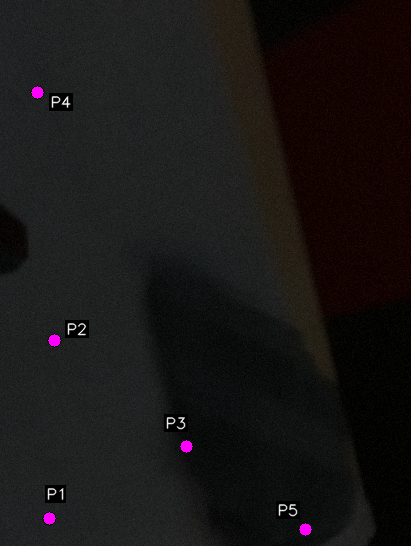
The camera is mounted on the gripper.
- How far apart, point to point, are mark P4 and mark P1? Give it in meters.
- 0.195 meters
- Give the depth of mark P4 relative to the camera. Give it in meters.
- 0.450 meters
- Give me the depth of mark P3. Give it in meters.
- 0.558 meters
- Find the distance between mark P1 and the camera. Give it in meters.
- 0.494 meters
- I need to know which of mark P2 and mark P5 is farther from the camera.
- Mark P5
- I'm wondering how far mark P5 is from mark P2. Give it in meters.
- 0.254 meters
